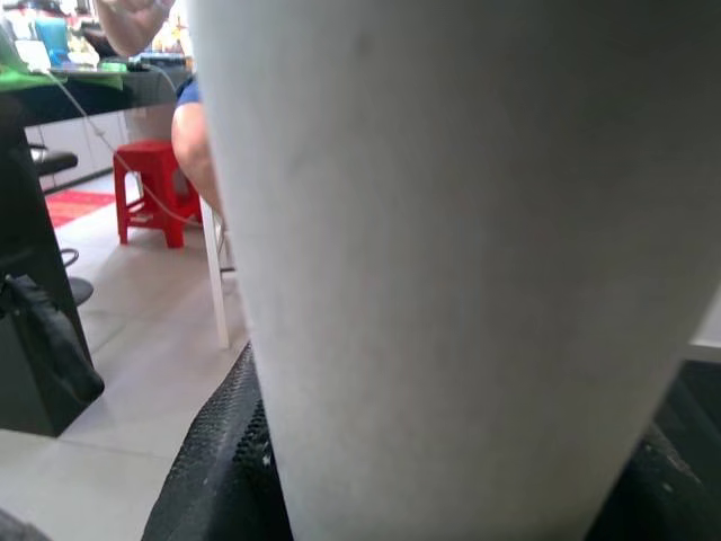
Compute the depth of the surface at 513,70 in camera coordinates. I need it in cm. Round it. 4 cm
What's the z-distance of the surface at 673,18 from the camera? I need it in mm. 36 mm
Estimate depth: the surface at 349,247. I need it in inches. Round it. 2 in
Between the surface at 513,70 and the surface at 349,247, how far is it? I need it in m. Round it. 0.02 m
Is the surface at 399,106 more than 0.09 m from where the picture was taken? no
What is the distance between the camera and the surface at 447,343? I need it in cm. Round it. 5 cm
